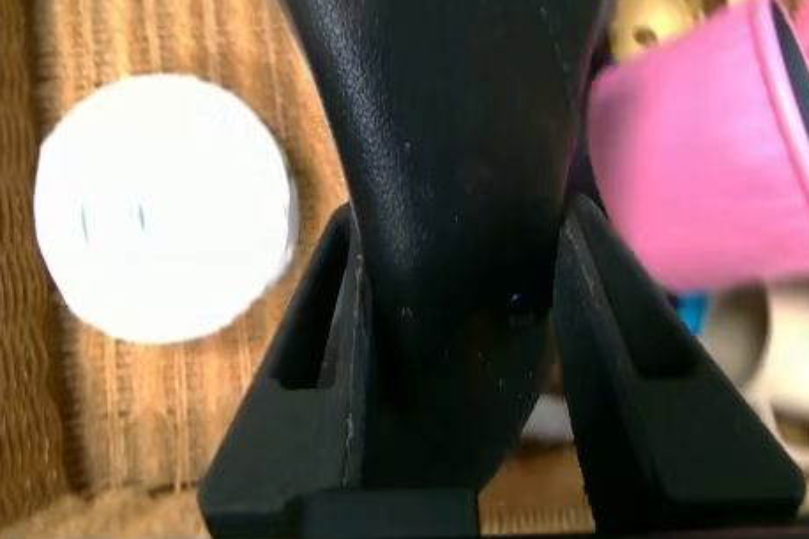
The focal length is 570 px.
Operator: the white round lid how wide
A: 9.9 centimetres B: 19.4 centimetres
Robot: A
Operator: How much distance separates the camera from the white round lid?
A: 23.1 centimetres B: 11.8 centimetres
Robot: A
